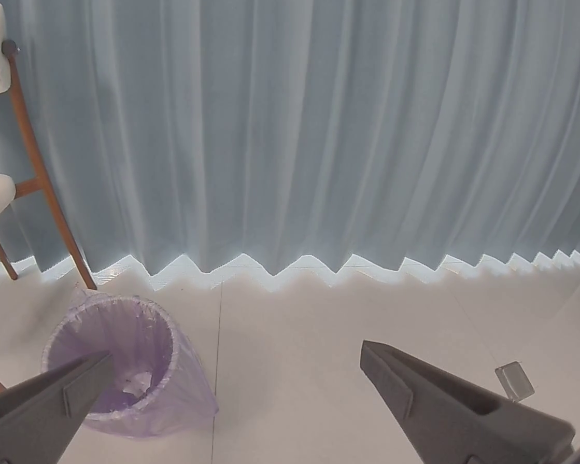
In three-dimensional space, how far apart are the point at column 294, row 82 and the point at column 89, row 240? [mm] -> Roughly 715 millimeters.
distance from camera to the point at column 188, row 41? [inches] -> Roughly 17.2 inches.
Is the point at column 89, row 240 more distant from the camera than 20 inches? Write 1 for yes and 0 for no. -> 1
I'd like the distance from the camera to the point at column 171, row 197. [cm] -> Roughly 70.6 centimeters.
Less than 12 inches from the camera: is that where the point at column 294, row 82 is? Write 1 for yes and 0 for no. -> 0
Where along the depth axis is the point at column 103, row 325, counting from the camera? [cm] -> Roughly 40.9 centimeters.
